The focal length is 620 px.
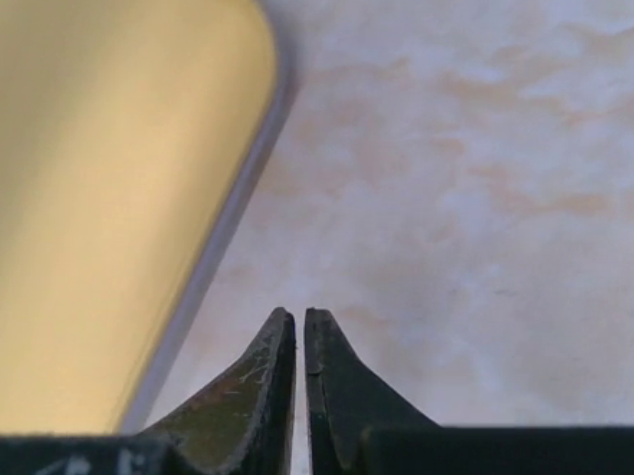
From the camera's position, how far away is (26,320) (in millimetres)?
264

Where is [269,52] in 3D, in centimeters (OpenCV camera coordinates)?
(-1.8, -7.0, 23.4)

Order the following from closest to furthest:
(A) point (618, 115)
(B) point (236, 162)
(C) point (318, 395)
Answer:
(C) point (318, 395) → (A) point (618, 115) → (B) point (236, 162)

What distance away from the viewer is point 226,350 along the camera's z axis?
24.1cm

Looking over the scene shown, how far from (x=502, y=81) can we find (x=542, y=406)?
0.373ft

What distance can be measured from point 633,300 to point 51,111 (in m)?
0.24

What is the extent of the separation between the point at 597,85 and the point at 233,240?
0.14 metres

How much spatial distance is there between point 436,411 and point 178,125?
5.71 inches

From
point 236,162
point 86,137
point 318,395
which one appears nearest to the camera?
point 318,395

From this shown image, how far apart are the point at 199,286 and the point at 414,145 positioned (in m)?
0.10

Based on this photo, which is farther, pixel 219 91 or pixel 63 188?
pixel 63 188

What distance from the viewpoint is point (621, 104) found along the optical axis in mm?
207

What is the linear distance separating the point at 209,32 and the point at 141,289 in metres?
0.10

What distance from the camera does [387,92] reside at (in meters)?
0.23

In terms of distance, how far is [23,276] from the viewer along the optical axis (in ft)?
0.88

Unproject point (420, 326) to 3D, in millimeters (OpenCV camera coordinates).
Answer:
(37, 32, 223)

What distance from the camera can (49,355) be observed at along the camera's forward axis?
25.7 centimetres

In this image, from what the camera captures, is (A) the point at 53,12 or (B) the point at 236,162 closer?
(B) the point at 236,162

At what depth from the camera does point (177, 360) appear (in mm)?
245

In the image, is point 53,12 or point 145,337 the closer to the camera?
point 145,337

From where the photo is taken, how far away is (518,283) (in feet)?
0.70

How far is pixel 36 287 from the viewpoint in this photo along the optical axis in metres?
0.26

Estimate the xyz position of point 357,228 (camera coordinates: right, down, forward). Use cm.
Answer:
(1.5, -0.3, 23.1)
